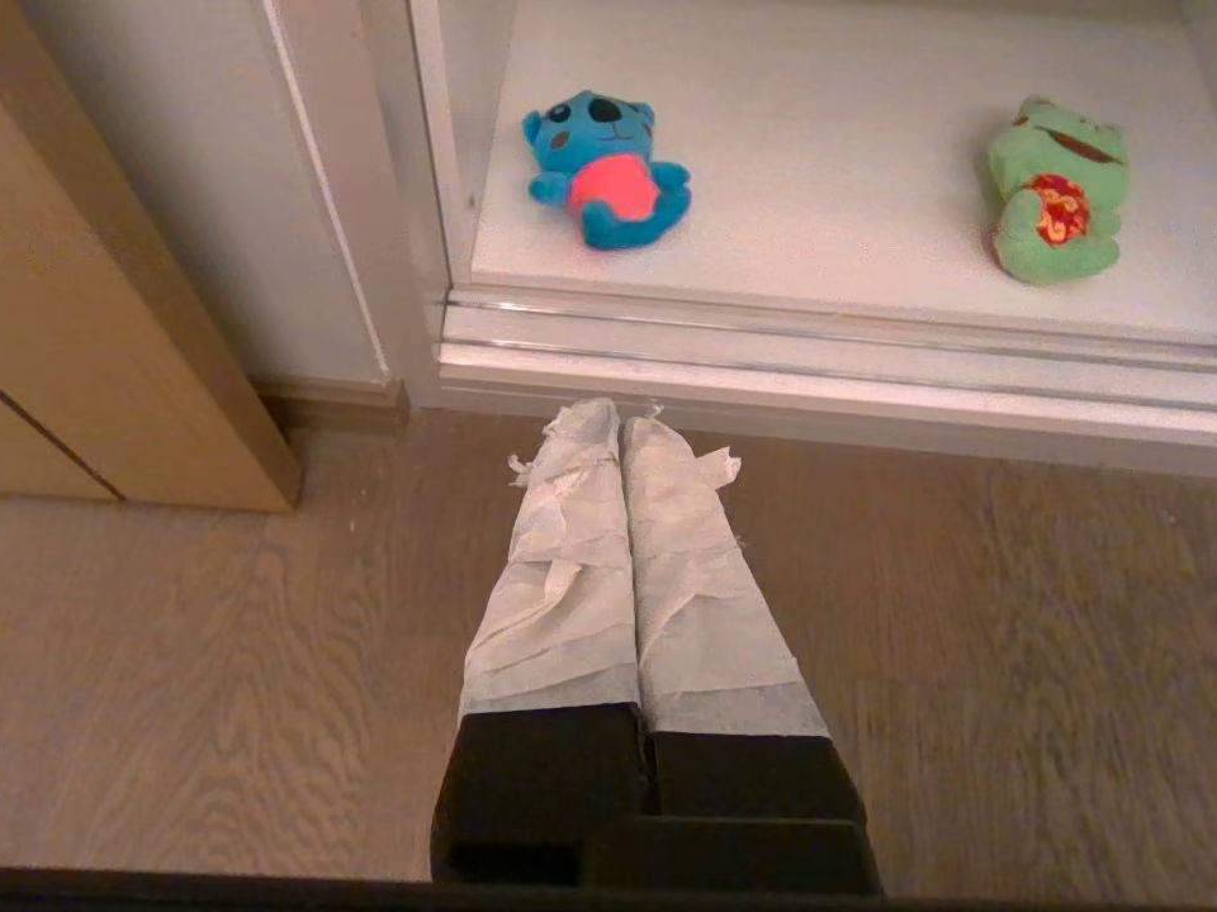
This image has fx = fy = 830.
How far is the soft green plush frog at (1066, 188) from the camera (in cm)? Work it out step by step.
Physical span ~ 11.2 cm
Edge pixels: (1000, 192), (1127, 185)
Span in pixels = sqrt((1127 - 1000)**2 + (192 - 185)**2) = 127 px
Depth = focal length * physical span / span in pixels = 830 * 11.2 / 127 = 73.2 cm
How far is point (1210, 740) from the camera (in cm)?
69.6
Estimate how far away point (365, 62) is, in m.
0.464
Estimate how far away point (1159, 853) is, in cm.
66.0
